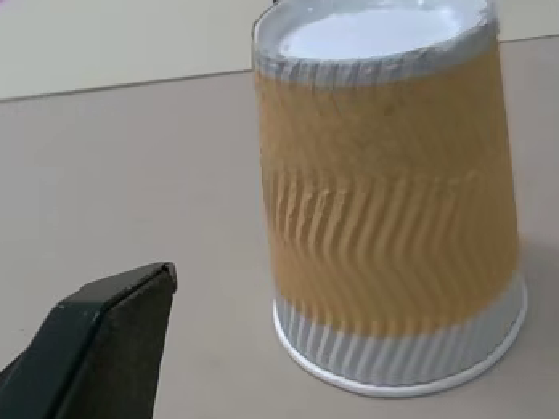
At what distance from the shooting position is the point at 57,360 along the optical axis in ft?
0.23

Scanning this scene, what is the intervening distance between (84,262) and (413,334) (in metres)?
0.13

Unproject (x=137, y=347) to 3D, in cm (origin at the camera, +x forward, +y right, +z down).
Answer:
(8.6, -1.9, 1.8)

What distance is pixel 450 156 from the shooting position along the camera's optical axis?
136mm

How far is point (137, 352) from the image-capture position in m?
0.09

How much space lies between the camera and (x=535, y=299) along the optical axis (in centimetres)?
17.0

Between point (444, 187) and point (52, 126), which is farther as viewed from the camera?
point (52, 126)

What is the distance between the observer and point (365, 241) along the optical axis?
142mm

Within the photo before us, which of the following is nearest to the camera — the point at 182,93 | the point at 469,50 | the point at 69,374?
the point at 69,374

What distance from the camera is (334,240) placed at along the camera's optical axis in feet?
0.47

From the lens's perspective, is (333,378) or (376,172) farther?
(333,378)

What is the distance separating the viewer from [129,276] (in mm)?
93

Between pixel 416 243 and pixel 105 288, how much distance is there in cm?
7.8

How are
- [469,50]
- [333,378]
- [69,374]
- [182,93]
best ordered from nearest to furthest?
[69,374], [469,50], [333,378], [182,93]

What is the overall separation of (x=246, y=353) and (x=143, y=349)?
90 mm

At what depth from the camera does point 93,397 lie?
2.74 inches

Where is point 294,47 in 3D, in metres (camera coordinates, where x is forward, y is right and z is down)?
(0.133, 0.003, -0.033)

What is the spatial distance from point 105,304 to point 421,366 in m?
0.10

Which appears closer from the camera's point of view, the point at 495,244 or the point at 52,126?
the point at 495,244

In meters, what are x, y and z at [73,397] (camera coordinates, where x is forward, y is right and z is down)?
(0.065, -0.021, 0.019)

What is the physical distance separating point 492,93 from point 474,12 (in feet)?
0.06

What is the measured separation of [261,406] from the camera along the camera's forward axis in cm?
16.0
